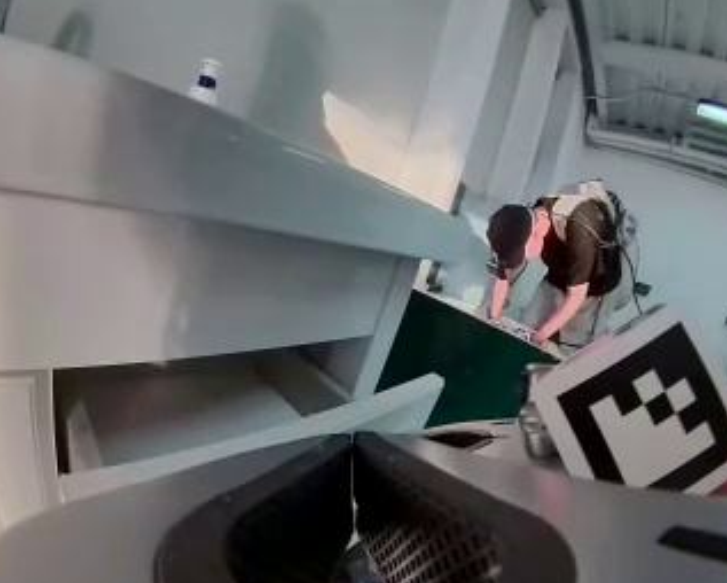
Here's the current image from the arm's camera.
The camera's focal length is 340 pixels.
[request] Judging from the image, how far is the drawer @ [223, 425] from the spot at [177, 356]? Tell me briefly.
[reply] The drawer @ [223, 425] and the spot at [177, 356] sit about 15cm from each other.
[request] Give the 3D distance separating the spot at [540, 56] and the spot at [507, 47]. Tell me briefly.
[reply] The spot at [507, 47] lies at a distance from the spot at [540, 56] of about 35cm.
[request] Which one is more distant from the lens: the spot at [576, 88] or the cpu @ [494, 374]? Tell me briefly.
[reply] I can't find the cpu in this picture.
